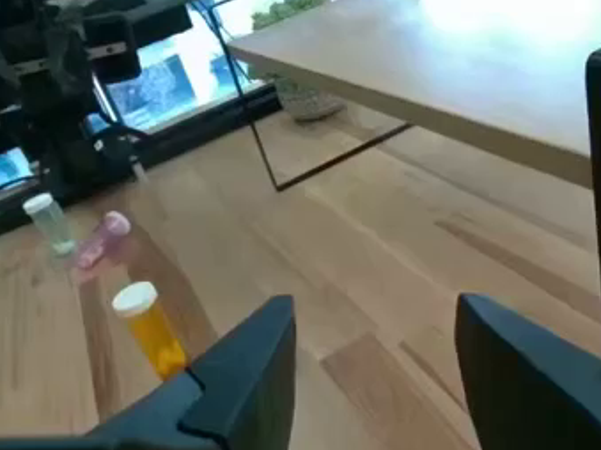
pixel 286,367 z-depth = 9 centimeters
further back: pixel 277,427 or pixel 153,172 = pixel 153,172
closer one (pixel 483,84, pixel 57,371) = pixel 483,84
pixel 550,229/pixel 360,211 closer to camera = pixel 550,229
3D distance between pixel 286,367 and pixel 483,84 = 19 centimeters
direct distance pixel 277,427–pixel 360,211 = 40 centimeters
